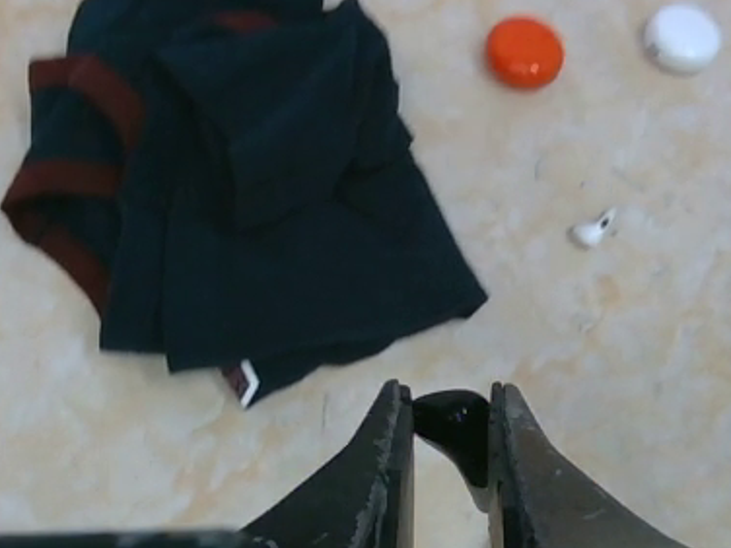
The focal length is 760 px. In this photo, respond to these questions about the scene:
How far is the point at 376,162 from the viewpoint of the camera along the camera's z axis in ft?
1.289

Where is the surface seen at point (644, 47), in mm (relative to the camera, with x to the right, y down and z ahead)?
(184, -150, 490)

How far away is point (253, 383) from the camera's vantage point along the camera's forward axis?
359mm

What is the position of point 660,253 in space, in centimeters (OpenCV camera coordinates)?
(16.9, -1.2, 42.1)

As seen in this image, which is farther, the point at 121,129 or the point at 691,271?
the point at 691,271

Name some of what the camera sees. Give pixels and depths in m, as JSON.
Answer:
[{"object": "black earbud", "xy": [453, 422], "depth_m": 0.144}]

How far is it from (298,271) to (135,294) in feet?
0.234

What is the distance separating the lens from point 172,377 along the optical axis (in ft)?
1.220

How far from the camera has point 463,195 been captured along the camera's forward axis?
0.429 metres

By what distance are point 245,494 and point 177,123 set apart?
0.176m

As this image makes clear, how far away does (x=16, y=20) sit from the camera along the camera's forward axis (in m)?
0.460

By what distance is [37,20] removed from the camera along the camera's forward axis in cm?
46.1

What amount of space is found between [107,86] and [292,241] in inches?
4.38

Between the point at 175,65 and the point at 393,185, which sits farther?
the point at 393,185

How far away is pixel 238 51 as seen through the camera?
36.7 centimetres

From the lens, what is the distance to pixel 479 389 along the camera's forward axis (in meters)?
0.378

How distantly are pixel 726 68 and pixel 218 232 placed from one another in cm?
35.4

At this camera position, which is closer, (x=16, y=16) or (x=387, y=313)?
(x=387, y=313)
